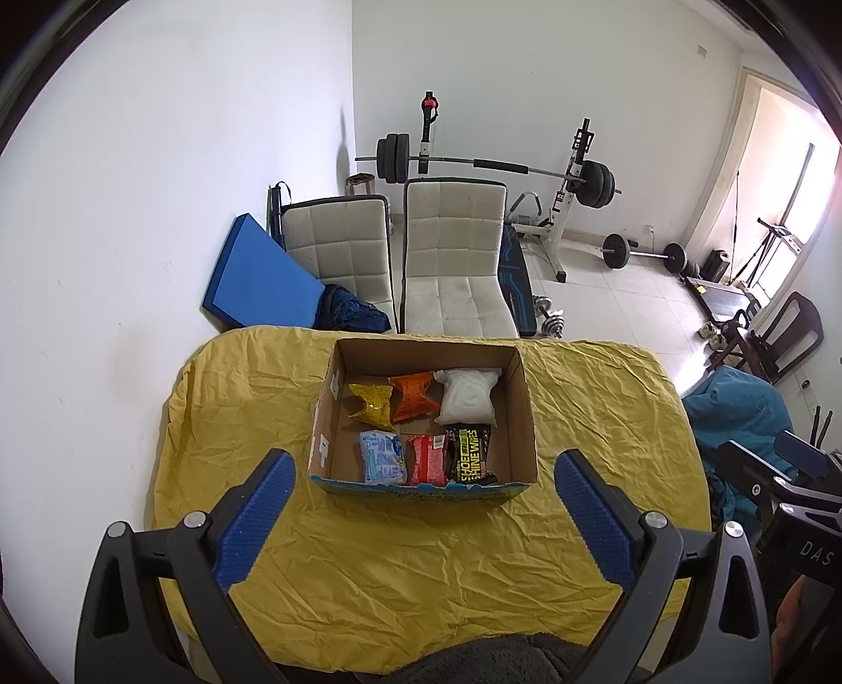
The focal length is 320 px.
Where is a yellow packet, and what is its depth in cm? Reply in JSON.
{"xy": [372, 404], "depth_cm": 55.2}
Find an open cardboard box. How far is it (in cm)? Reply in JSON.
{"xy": [524, 411], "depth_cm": 51.4}
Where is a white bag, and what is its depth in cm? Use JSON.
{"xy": [470, 398], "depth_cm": 55.5}
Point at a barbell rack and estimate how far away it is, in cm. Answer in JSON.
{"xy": [495, 166], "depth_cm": 163.7}
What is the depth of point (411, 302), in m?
1.226
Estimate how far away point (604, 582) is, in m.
0.406
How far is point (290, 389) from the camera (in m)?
0.615
